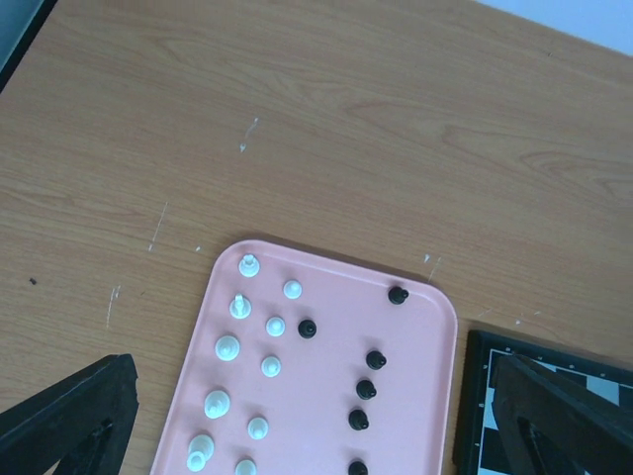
From the fingertips, how far forward (along the gripper axis) is the board near column 478, row 454 (centimeters)?
14 cm
Checking alignment with the board near column 478, row 454: does the arm go left or right?
right
what move, relative to the hand itself, reaches the pink tray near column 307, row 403
[centimeters]
1 cm left, then 18 cm down, then 16 cm forward
The black pawn near column 377, row 360 - right of the hand or not? Reply YES or NO.
YES
Up or down in the image to point at the board near column 478, row 454?
down
